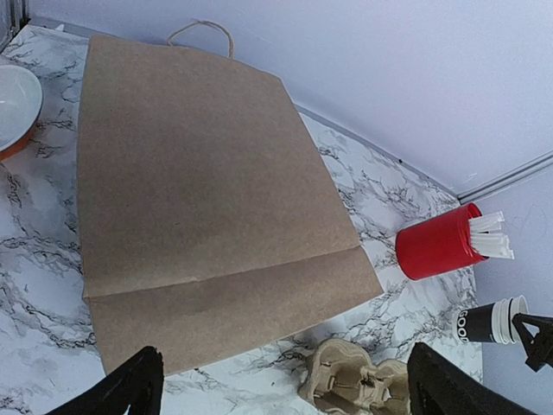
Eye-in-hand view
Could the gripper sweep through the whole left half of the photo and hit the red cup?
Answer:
No
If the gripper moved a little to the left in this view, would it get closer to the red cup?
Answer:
No
